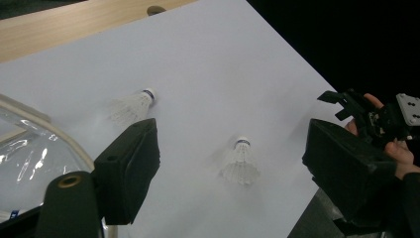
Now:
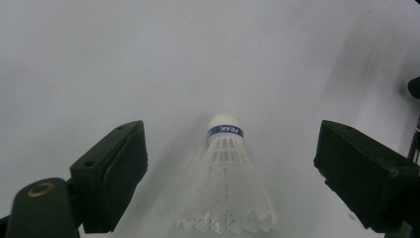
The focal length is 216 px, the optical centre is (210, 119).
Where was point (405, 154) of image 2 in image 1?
hidden
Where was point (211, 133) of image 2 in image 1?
[237, 143]
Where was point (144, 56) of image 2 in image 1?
[213, 107]
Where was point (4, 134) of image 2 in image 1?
[164, 127]
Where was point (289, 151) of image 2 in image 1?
[268, 159]
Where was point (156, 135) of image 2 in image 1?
[214, 140]
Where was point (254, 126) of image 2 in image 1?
[254, 145]
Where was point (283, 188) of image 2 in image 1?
[263, 174]
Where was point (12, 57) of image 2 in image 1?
[167, 99]
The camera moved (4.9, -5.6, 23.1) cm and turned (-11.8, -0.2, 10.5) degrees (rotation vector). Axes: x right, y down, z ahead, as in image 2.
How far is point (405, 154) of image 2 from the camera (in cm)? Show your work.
In image 1: hidden, so can't triangulate
Depth by eye ≈ 21.4 cm
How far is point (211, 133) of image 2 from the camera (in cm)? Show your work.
In image 1: (237, 143)
Lens distortion: small
With the camera's turn undone = (237, 143) rotated by (11.8, 0.2, -10.5) degrees = (238, 93)
Shift in y = 93 − 133 = -40 px
Pixels from centre = 93 − 119 = -26 px
Depth = (focal length × move down − pixels from centre × move ahead) ÷ shift = (216 × (-5.6) − (-26) × 23.1) ÷ (-40) = (-1209.6 − (-600.6)) ÷ (-40) = -609 ÷ (-40) = 15.2 cm
